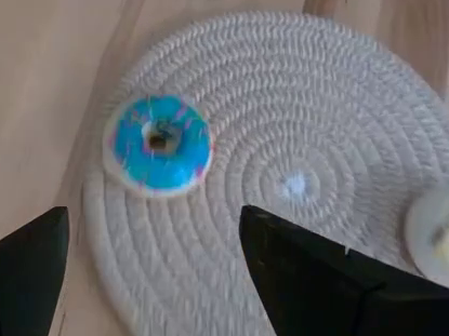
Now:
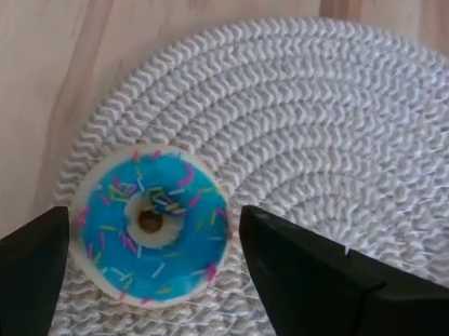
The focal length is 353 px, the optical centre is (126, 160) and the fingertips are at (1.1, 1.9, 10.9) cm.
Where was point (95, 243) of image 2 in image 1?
[123, 151]
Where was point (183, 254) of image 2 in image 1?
[181, 160]
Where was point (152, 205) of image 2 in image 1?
[159, 132]
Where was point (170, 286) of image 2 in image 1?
[173, 180]
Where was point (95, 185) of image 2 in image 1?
[122, 113]
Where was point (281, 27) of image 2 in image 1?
[272, 17]
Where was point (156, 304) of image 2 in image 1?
[163, 193]
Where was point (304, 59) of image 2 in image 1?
[285, 42]
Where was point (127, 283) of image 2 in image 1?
[144, 177]
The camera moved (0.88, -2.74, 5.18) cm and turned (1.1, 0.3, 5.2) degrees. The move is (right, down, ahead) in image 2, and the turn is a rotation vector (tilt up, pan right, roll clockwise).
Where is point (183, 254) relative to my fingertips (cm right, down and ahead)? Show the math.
Same point in image 1: (181, 160)
Lens distortion: small
Corrected for the turn = (181, 160) rotated by (-1.1, -0.3, -5.2) degrees = (179, 162)
Disparity in y = 162 − 254 = -92 px
Pixels from centre = 162 − 160 = 2 px
Depth = (focal length × move down − pixels from centre × move ahead) / disparity = (353 × (-2.74) − 2 × 5.18) / (-92) = (-967.22 − 10.36) / (-92) = -977.58 / (-92) = 10.6 cm
Right of the camera = (x − centre x) × depth / focal length = (183 − 126) × 10.6 / 353 = 1.7 cm
Down from the camera = (y − centre y) × depth / focal length = (254 − 160) × 10.6 / 353 = 2.8 cm
From the fingertips = (right, down, depth) − fingertips = (1.7, 2.8, 10.6) − (1.1, 1.9, 10.9) = (0.6, 0.9, -0.3) cm
Is that point where the fingertips would close? yes
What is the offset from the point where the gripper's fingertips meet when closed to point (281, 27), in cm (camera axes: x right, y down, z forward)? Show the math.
Same point in image 1: (272, 17)
Lens distortion: small
Corrected for the turn = (272, 17) rotated by (-1.1, -0.3, -5.2) degrees = (256, 13)
Disparity in x = 256 − 281 = -25 px
Pixels from centre = 256 − 126 = 130 px
Depth = (focal length × move right − pixels from centre × move ahead) / disparity = (353 × 0.88 − 130 × 5.18) / (-25) = (310.64 − 673.4) / (-25) = -362.76 / (-25) = 14.5 cm
Right of the camera = (x − centre x) × depth / focal length = (281 − 126) × 14.5 / 353 = 6.4 cm
Down from the camera = (y − centre y) × depth / focal length = (27 − 160) × 14.5 / 353 = -5.5 cm
From the fingertips = (right, down, depth) − fingertips = (6.4, -5.5, 14.5) − (1.1, 1.9, 10.9) = (5.3, -7.4, 3.6) cm
Is that point where the fingertips would close? no
